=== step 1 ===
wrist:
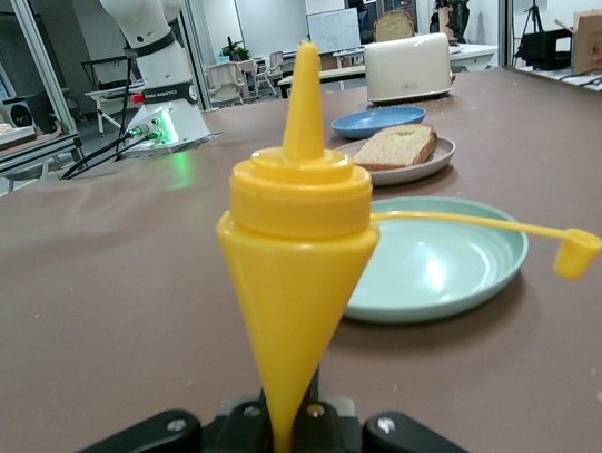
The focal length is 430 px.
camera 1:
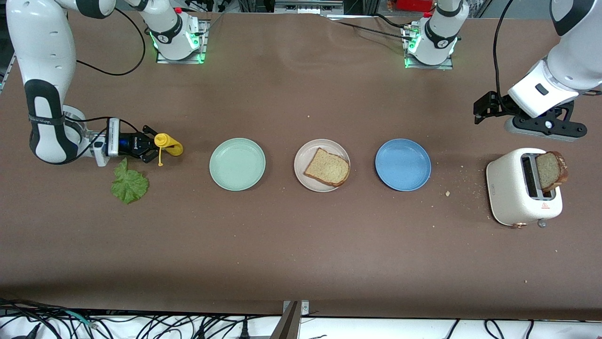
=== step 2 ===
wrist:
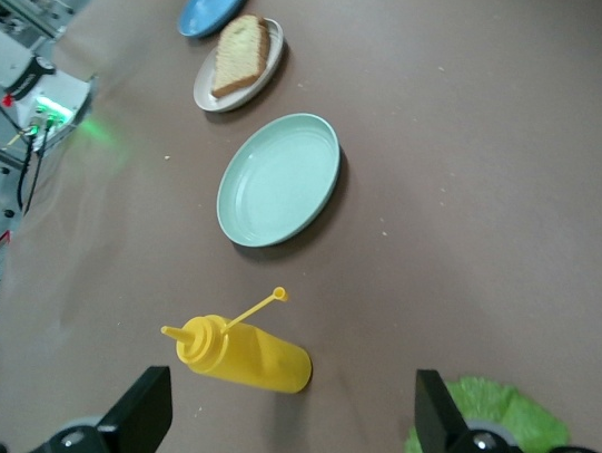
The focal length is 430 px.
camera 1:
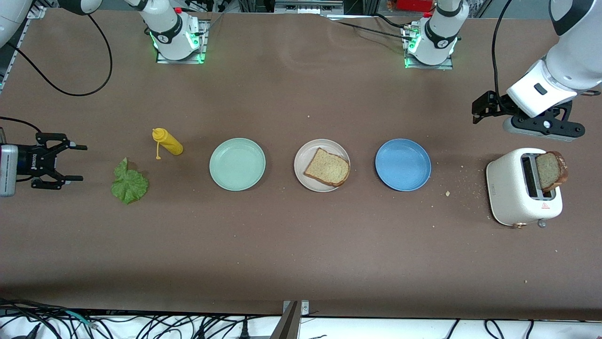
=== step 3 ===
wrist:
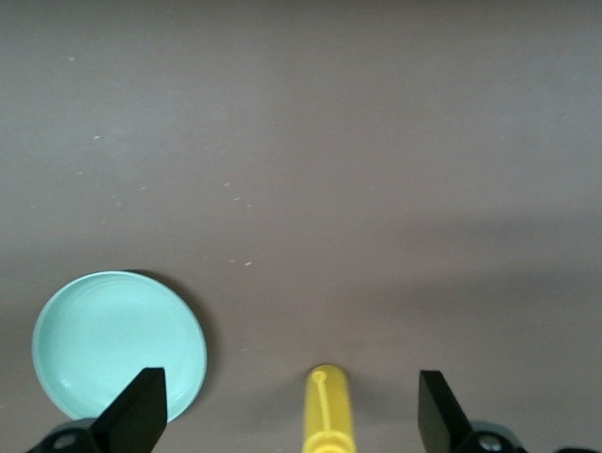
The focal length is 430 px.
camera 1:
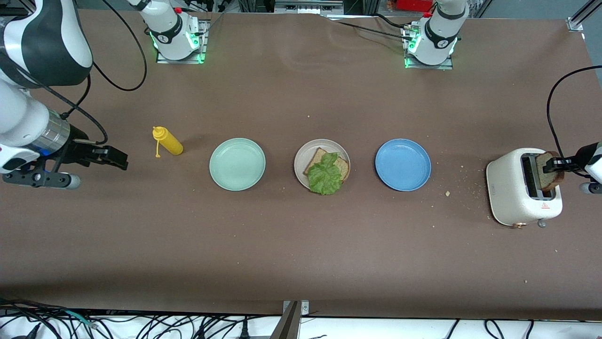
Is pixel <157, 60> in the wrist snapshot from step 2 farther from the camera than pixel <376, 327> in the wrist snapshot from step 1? yes
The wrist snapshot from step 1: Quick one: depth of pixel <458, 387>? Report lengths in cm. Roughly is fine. 24 cm
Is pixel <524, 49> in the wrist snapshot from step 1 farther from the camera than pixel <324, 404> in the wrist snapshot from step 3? yes
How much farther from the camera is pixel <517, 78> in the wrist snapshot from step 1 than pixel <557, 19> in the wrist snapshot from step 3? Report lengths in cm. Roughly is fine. 80 cm
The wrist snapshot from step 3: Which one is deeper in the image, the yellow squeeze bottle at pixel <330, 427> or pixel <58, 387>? pixel <58, 387>
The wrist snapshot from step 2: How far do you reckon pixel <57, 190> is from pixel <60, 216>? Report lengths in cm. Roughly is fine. 11 cm
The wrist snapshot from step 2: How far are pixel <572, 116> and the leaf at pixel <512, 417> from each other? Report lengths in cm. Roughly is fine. 28 cm
